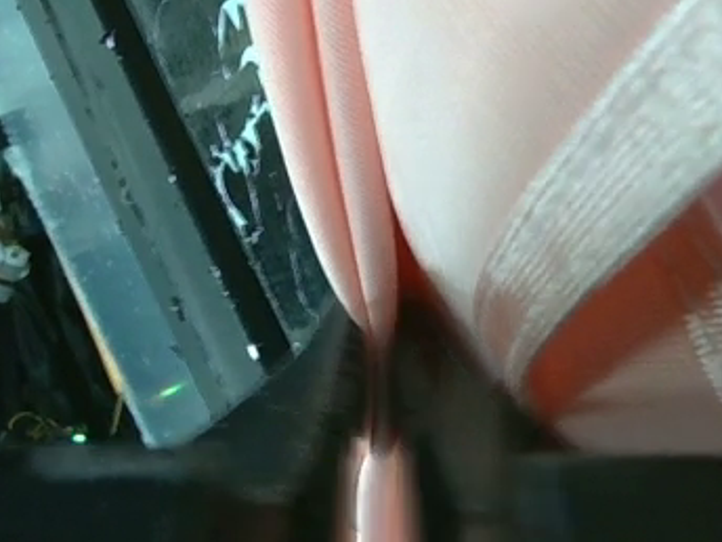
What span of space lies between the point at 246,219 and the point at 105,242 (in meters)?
0.262

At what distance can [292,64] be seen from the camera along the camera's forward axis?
4.20 inches

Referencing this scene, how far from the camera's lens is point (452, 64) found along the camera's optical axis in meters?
0.083

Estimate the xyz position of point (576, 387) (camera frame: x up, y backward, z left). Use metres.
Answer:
(-0.012, -0.088, -0.023)

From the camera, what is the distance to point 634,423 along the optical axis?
0.083 metres

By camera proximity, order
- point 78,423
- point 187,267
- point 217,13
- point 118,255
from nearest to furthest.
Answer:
point 217,13, point 187,267, point 118,255, point 78,423

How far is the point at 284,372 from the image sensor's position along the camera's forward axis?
0.104m

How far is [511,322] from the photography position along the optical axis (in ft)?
0.279

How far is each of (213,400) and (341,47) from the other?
44 millimetres

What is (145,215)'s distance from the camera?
0.326 metres

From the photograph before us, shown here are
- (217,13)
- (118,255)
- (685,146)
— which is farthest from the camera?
(118,255)

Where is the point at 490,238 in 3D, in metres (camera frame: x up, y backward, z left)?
(0.004, -0.087, -0.014)

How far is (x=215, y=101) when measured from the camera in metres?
0.204

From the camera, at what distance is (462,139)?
8.6 centimetres

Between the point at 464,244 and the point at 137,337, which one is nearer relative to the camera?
the point at 464,244

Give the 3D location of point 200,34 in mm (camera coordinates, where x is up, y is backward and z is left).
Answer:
(56, -192, 38)

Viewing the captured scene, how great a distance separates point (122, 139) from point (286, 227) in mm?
138

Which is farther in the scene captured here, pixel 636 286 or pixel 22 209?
pixel 22 209

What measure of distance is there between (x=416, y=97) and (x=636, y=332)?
0.035m

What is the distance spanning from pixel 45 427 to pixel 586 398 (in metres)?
1.058

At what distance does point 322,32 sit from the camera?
0.100 metres
